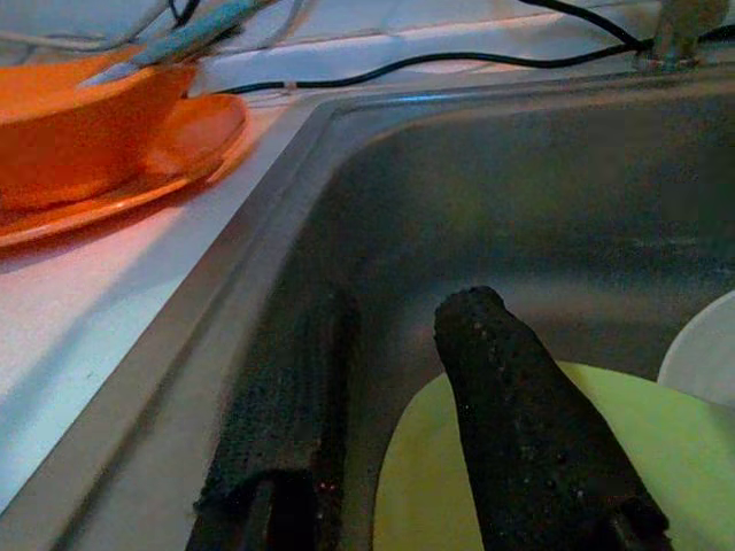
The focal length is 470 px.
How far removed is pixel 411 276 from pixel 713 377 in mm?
201

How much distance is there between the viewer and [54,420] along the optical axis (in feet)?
0.43

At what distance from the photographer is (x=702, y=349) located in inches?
11.30

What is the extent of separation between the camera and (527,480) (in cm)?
6.1

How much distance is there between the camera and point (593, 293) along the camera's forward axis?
0.37 metres

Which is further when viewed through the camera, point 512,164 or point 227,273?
point 512,164

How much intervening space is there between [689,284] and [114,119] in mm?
399

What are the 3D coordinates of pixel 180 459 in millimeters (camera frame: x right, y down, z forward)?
(-46, 48, 113)

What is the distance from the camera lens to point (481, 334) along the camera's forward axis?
8.2 cm

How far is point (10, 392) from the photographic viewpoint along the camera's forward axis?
143mm

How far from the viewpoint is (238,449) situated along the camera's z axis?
6.1 centimetres

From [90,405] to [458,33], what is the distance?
0.38 m

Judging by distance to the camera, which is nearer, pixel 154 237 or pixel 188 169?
pixel 154 237

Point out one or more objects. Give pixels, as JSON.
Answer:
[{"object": "green plate", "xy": [430, 482]}]

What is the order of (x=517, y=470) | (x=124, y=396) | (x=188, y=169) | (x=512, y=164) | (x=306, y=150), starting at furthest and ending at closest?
1. (x=512, y=164)
2. (x=306, y=150)
3. (x=188, y=169)
4. (x=124, y=396)
5. (x=517, y=470)

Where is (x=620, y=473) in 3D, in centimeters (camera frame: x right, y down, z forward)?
(3.1, 2.6, 5.7)

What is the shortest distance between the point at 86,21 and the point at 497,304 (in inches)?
18.66

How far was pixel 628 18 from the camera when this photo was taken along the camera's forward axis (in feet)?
1.14
